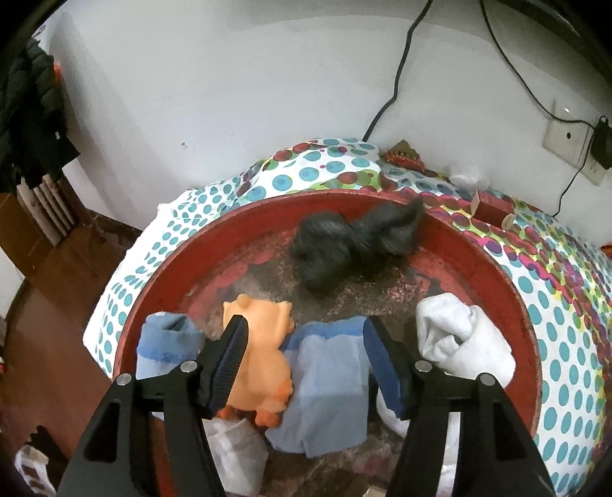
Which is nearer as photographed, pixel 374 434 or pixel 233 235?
pixel 374 434

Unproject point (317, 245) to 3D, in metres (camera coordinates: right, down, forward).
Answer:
(0.010, -0.011, 0.182)

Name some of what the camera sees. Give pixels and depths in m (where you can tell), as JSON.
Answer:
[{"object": "orange toy animal", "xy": [264, 359], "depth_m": 0.123}, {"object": "white sock", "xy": [459, 340], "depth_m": 0.116}, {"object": "round red basin", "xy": [509, 291]}, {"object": "crumpled black plastic bag", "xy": [356, 245], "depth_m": 0.180}, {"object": "blue sock", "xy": [165, 344], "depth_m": 0.122}, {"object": "light blue cloth", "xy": [329, 386], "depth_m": 0.116}]

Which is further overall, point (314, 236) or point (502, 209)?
point (502, 209)

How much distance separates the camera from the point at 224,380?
0.075m

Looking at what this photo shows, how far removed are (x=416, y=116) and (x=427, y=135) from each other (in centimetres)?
3.4

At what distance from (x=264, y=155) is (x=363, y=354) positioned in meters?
0.427

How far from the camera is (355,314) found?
183 mm

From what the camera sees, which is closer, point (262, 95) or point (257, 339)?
point (257, 339)

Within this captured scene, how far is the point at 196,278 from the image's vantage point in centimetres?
20.6

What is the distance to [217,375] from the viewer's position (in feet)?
0.227

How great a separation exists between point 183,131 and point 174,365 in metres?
0.553

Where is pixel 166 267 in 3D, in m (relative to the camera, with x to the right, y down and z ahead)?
(-0.119, 0.007, 0.177)

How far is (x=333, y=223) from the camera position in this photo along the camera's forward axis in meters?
0.181

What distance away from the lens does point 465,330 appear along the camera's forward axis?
0.374 ft

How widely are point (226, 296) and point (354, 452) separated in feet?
0.536

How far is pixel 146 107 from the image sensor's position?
42.4 cm

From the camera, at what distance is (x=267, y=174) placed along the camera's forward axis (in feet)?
0.956
